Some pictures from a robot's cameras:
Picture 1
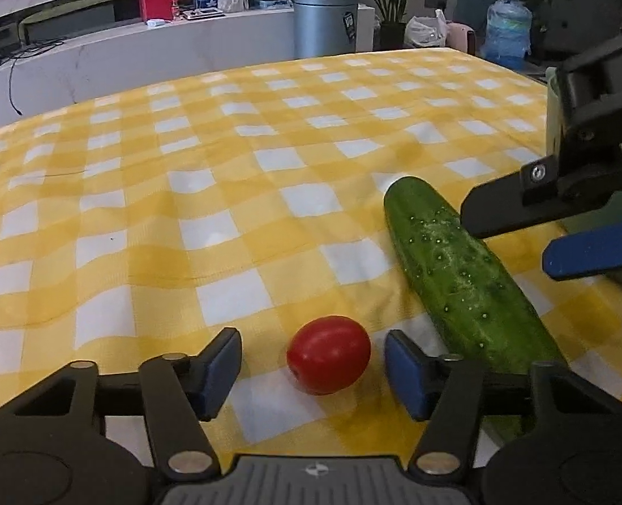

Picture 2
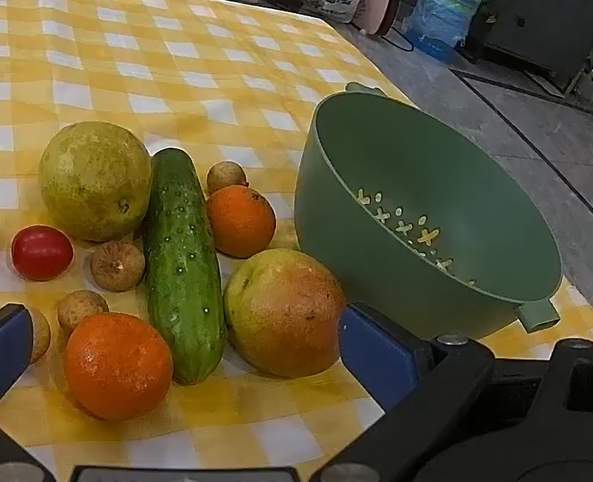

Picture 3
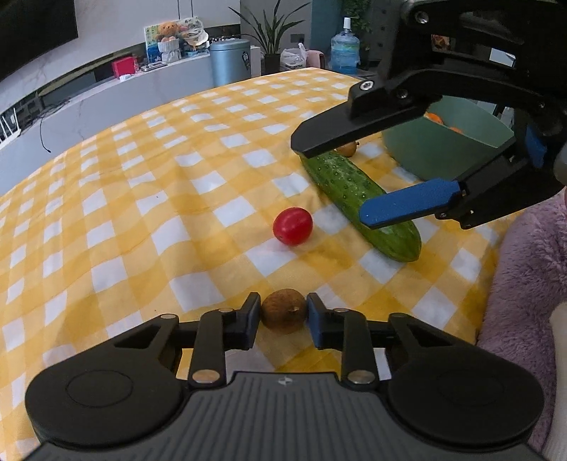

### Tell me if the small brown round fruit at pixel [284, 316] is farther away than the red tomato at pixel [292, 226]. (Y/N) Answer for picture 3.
N.

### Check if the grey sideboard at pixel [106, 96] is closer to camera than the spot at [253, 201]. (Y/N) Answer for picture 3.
N.

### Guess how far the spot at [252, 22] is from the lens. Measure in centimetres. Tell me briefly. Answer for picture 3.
Maybe 152.8 cm.

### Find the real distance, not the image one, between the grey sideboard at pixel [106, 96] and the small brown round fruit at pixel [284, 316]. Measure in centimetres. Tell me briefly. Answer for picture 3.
It's about 160.4 cm.

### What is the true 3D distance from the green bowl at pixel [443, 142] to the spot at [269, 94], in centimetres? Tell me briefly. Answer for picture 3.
About 34.1 cm, straight-line.

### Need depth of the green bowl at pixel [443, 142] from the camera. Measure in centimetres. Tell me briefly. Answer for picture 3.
I'd say 20.1 cm.

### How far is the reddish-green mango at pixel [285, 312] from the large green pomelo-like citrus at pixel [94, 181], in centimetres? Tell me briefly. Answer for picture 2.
Approximately 11.1 cm.

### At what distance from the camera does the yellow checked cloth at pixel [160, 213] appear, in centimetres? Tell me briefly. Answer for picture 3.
The depth is 21.7 cm.

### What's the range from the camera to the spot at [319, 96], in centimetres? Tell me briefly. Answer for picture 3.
I'd say 42.6 cm.

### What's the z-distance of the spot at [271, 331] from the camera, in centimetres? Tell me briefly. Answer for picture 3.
Looks like 14.6 cm.

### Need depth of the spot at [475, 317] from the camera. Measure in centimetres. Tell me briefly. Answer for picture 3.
The spot at [475, 317] sits about 15.7 cm away.

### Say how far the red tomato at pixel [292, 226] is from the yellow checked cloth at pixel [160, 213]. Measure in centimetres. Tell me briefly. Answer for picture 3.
About 12.0 cm.

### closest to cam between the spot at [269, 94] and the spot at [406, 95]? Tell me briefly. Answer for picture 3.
Should be the spot at [406, 95].

